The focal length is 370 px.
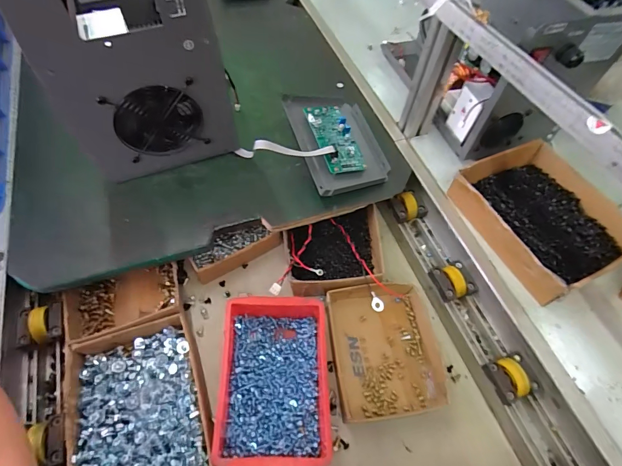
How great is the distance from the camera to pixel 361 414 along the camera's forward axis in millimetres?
487

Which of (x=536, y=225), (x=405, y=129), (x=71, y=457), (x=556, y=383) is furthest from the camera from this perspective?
(x=405, y=129)

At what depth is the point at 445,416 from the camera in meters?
0.50

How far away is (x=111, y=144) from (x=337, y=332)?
415mm

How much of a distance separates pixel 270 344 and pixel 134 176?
1.067 feet

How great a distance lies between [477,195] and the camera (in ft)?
1.76

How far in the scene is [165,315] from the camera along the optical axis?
0.50 m

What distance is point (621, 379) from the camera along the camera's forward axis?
18.07 inches

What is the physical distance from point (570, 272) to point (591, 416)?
0.18m

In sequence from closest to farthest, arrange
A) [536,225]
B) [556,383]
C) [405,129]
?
[556,383] → [536,225] → [405,129]

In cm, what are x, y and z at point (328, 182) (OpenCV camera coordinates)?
(2.7, -7.8, 57.6)

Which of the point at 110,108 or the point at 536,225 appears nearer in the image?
the point at 110,108

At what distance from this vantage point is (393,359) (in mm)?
525

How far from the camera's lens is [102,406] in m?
0.45

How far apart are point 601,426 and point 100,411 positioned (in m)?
0.59

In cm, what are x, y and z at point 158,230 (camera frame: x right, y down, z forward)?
(-21.8, -0.4, 53.0)

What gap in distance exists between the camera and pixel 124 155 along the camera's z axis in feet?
1.75

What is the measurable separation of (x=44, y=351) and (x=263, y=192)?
1.184ft

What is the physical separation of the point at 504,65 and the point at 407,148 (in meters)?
0.27

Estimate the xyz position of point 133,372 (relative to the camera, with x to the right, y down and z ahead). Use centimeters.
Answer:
(-23.0, 18.0, 48.1)

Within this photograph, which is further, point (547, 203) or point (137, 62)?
point (547, 203)

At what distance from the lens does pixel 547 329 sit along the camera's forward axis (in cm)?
48.4
